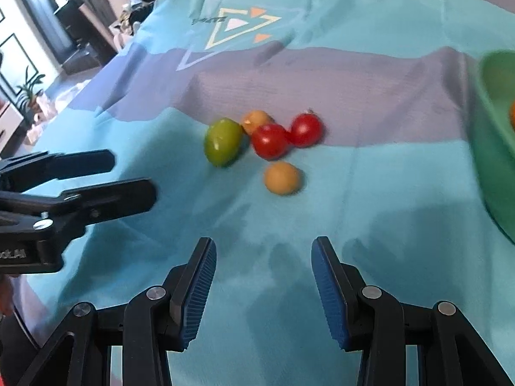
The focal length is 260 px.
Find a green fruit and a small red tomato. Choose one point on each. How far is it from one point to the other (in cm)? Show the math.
Green fruit: at (223, 136), depth ≈ 21.6 cm
Small red tomato: at (268, 138), depth ≈ 21.0 cm
Gap in the image plane ≈ 3.8 cm
Depth gap = 21.6 - 21.0 = 0.6 cm
Straight-line distance = sqrt(gap in the image plane^2 + depth gap^2) = sqrt(3.8^2 + 0.6^2) = 3.8 cm
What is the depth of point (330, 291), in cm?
8.4
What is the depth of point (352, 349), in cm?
6.3
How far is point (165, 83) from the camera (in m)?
0.334
